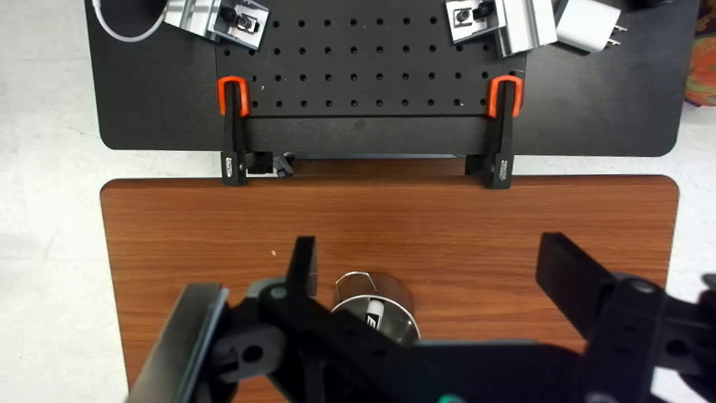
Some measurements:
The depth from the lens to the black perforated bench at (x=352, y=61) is 40.8 cm.
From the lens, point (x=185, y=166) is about 118.4 cm away.
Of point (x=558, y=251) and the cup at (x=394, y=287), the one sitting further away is the cup at (x=394, y=287).
